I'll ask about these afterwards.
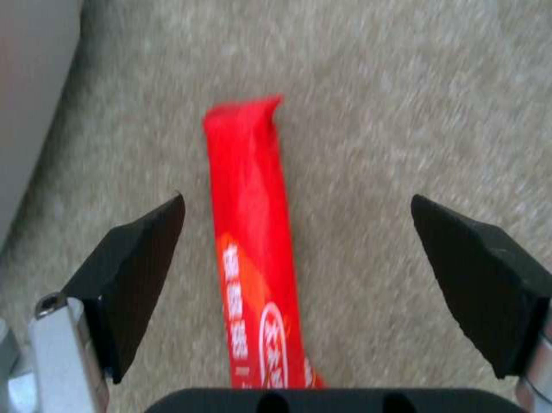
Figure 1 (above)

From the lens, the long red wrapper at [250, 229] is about 155 millimetres away.
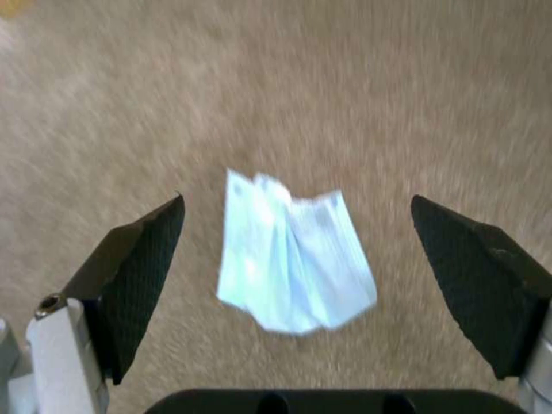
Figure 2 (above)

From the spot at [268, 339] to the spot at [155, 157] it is 173 millimetres.
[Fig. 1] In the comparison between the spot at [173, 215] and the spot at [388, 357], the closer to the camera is the spot at [173, 215].
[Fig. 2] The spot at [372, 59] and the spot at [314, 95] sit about 78 millimetres from each other.
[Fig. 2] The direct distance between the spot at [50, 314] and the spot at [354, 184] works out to 237 millimetres.
